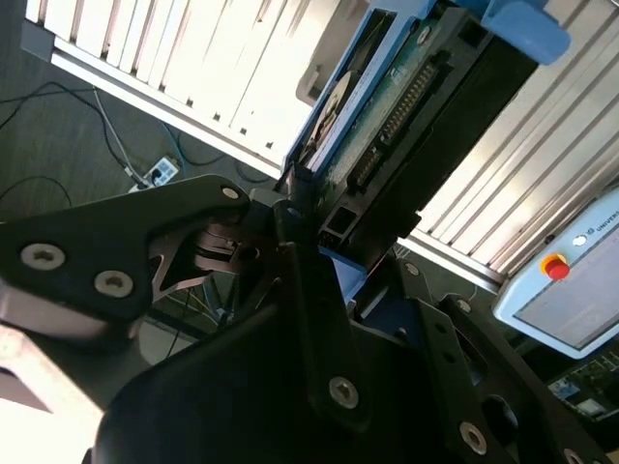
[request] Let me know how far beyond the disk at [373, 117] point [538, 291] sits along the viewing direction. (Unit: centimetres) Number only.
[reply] 46.9
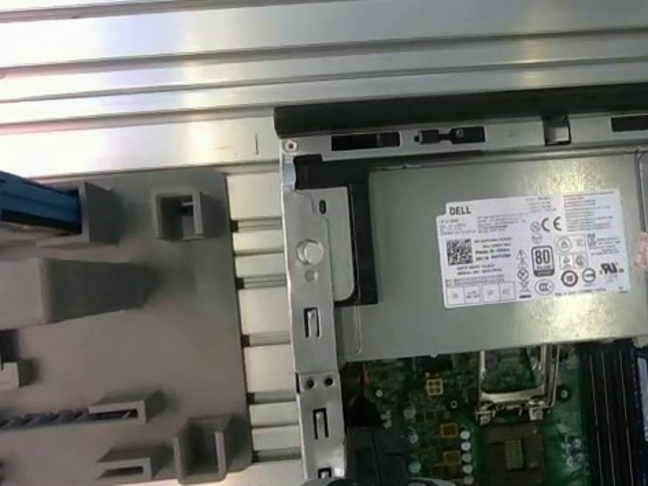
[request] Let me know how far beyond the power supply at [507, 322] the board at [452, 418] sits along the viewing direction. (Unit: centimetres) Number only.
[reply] 13.6
